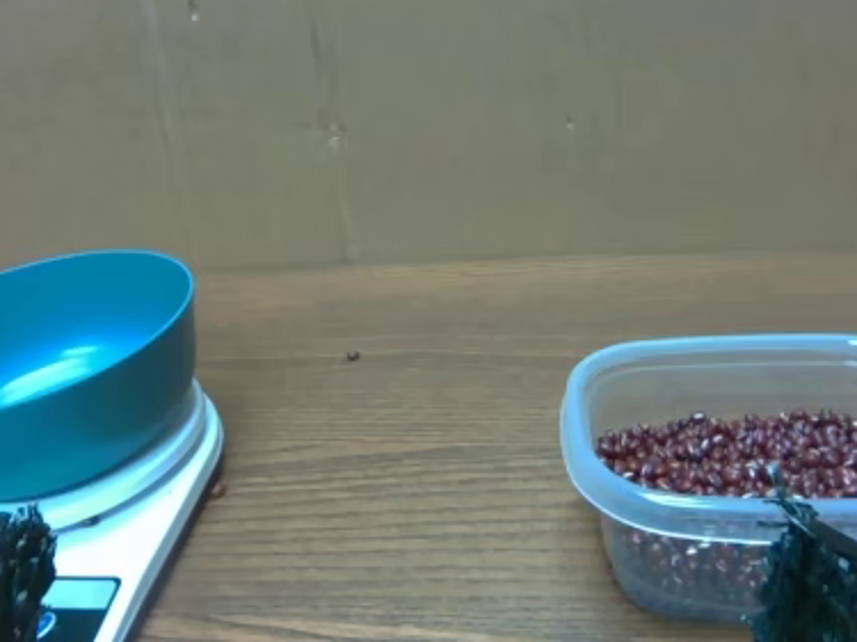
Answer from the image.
1. Robot, how far are your fingertips from the white scale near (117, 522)?
299 millimetres.
